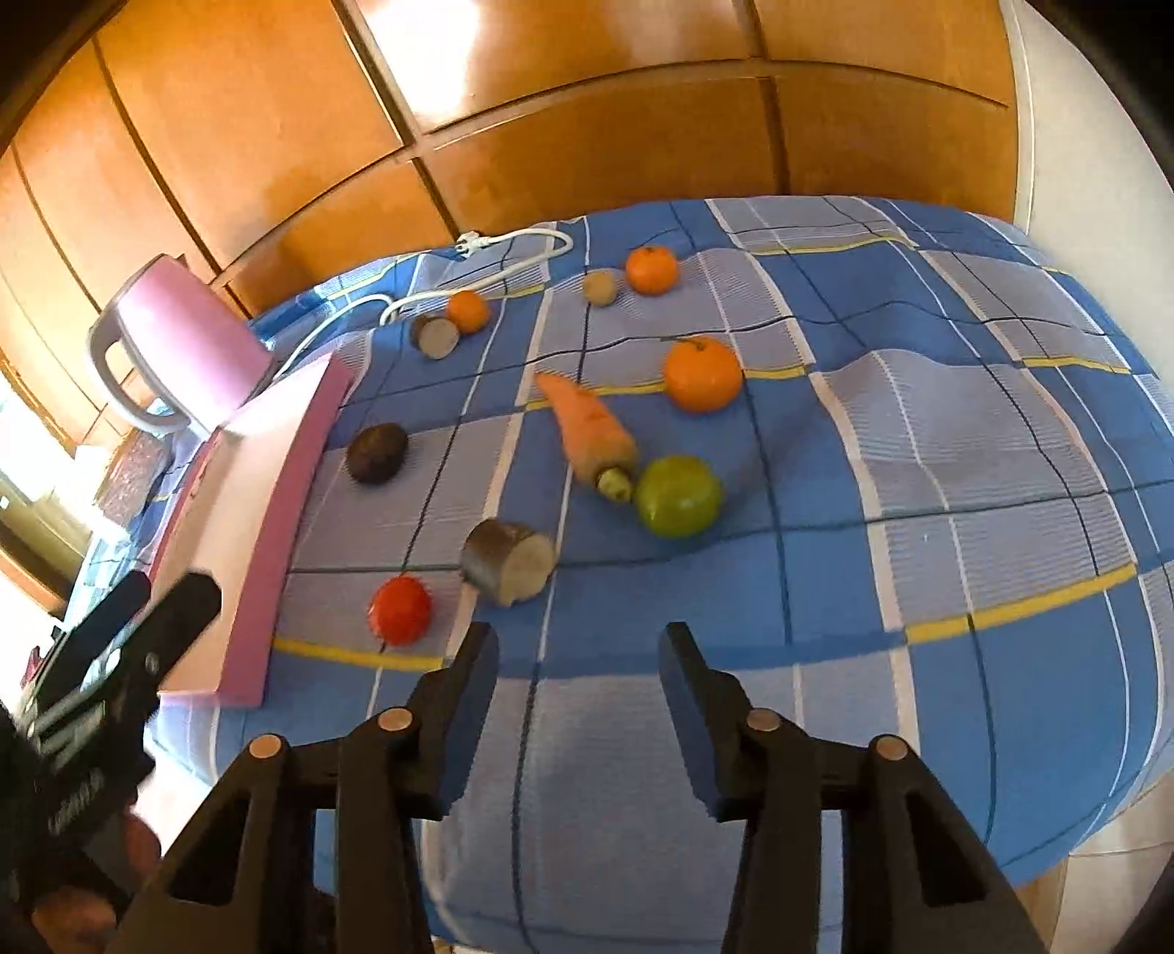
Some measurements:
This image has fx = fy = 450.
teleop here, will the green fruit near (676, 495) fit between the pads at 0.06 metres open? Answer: yes
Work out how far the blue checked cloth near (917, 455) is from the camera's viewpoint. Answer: Depth: 16.0 centimetres.
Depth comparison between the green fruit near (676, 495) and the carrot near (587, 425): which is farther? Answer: The farther one is the carrot.
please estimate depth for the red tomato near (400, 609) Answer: Estimated at 17.5 centimetres.
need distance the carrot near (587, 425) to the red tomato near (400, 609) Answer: That's roughly 11.4 centimetres.
